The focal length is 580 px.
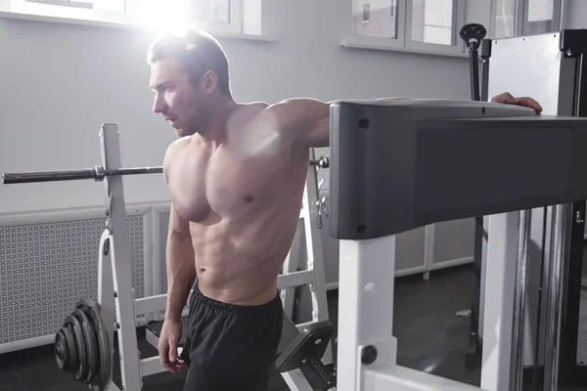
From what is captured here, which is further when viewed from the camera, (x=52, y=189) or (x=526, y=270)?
(x=52, y=189)

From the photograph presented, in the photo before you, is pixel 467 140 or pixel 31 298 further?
pixel 31 298

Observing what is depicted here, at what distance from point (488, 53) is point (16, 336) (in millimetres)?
2359

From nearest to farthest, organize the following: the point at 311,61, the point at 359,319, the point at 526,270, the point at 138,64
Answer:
the point at 359,319, the point at 526,270, the point at 138,64, the point at 311,61

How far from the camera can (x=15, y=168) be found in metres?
2.55

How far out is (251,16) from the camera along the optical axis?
3248 mm

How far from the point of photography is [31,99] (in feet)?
8.38

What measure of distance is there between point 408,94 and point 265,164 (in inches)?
110

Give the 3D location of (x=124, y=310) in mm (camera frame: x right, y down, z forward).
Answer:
(-563, 383, 1948)

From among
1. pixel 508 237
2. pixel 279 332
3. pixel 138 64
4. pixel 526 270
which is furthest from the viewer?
pixel 138 64

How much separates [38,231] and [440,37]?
3212 mm

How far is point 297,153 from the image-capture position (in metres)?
1.34

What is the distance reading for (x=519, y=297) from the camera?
1083mm

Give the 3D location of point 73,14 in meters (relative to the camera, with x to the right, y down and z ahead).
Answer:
(-1.03, -0.85, 2.74)

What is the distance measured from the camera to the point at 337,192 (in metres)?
0.52

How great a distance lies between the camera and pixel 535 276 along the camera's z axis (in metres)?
2.47

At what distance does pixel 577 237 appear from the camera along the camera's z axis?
231cm

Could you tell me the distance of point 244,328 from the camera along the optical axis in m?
1.36

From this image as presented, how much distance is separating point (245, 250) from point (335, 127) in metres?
0.88

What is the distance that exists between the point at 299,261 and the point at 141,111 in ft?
3.96

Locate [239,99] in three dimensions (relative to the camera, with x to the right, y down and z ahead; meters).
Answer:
(-0.29, -0.52, 3.14)

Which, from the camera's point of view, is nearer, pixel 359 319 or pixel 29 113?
pixel 359 319

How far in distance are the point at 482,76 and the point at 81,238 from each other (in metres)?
1.92
